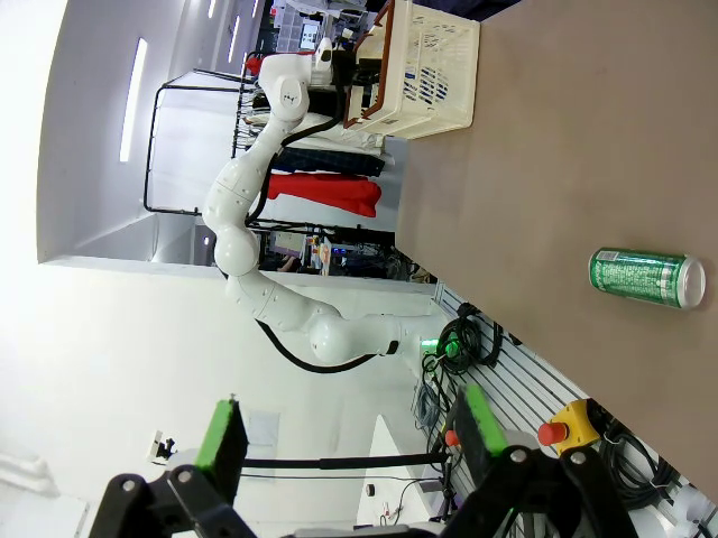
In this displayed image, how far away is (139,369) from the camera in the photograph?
182.4 centimetres

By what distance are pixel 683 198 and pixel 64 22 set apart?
2.551 m

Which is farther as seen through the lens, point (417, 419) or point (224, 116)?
point (224, 116)

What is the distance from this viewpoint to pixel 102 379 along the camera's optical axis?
5.892ft

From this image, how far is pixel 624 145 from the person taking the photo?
15.73 inches

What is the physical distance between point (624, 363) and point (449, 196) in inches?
22.84

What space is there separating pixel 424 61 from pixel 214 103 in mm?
2199

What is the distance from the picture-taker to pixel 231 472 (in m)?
0.115

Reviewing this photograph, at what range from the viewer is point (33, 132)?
147.8 cm

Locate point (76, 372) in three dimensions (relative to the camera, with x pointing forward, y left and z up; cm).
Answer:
(176.1, 152.8, -51.3)

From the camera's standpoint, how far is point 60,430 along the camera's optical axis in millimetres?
1816

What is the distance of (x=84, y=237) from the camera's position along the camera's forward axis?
2.225 m

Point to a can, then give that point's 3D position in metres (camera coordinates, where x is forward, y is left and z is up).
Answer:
[646,278], at (0.325, -0.280, -0.001)

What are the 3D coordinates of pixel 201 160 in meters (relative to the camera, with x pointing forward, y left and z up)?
(2.529, 1.080, 0.798)

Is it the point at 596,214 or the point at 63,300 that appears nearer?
the point at 596,214

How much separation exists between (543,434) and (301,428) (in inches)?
68.07

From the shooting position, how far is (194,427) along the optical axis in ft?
6.422

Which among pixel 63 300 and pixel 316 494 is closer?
pixel 63 300
